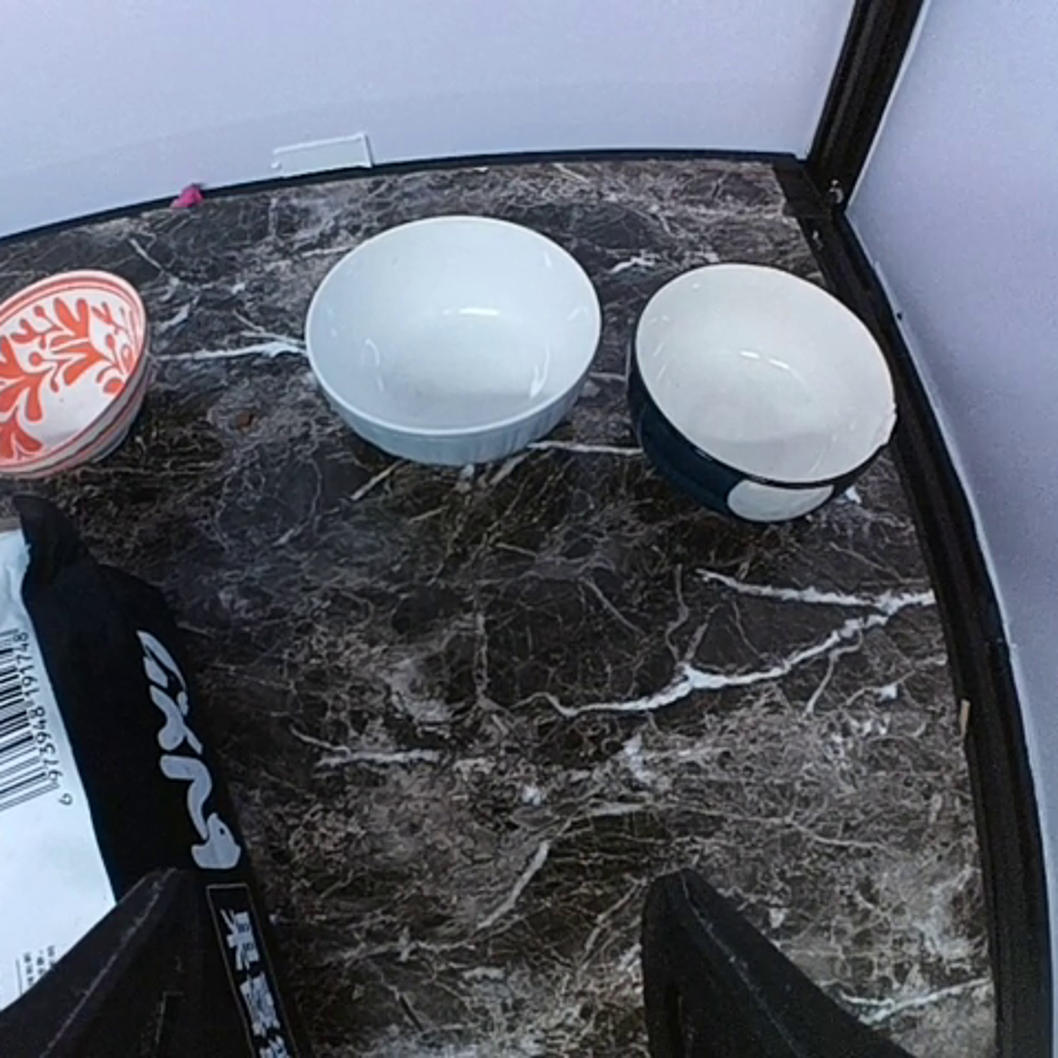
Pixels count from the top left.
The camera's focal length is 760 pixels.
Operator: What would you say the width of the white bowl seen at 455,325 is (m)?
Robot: Approximately 0.116 m
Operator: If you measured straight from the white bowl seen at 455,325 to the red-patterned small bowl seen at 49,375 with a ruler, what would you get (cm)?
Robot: Approximately 21.7 cm
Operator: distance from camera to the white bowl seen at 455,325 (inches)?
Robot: Approximately 13.3 in
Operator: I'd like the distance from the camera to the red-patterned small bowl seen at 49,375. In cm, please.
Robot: Approximately 36.7 cm
